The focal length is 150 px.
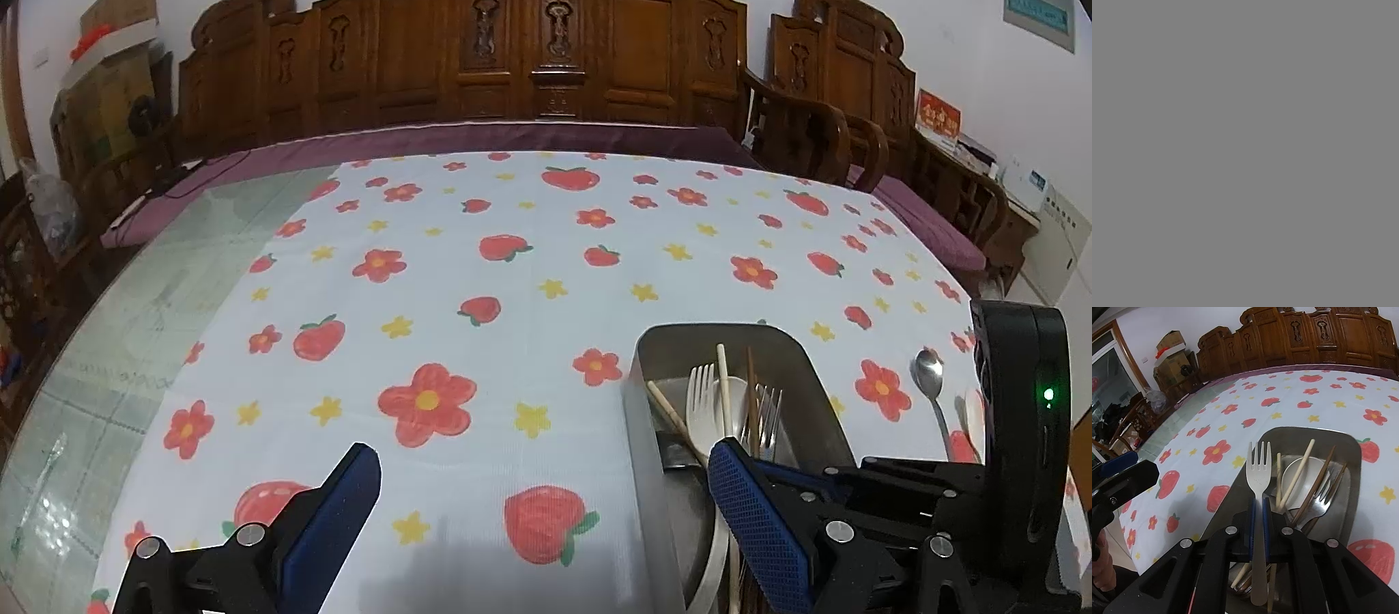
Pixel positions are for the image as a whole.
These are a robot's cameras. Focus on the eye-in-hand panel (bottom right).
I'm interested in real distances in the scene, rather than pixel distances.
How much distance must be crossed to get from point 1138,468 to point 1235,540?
0.249 feet

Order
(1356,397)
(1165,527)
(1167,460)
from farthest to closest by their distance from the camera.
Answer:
(1167,460), (1356,397), (1165,527)

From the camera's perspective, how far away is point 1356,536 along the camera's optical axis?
10.6 centimetres

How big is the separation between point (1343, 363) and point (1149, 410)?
1.681 meters

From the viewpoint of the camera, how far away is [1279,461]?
0.615 feet

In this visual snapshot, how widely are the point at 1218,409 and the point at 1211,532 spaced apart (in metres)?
0.415

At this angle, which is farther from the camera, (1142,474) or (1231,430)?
(1231,430)

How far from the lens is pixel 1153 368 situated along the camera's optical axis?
4.722ft

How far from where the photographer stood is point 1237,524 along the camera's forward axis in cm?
8.7

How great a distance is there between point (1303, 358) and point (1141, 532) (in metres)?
1.355

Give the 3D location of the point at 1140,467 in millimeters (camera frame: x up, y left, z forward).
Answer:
(-4, 70, 78)

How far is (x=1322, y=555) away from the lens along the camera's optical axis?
5.7cm

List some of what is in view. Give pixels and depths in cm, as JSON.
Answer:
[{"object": "white spoon", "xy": [1301, 487], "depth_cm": 15.4}, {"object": "metal fork", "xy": [1324, 496], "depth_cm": 14.0}, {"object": "steel tray", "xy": [1306, 430], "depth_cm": 16.4}, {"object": "white fork", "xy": [1259, 470], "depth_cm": 14.4}]

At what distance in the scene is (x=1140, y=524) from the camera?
249 mm

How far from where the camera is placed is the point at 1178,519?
0.218 meters

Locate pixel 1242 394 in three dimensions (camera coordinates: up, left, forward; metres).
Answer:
(0.236, 0.012, 0.480)

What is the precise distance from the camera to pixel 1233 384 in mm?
629

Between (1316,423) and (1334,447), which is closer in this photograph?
(1334,447)
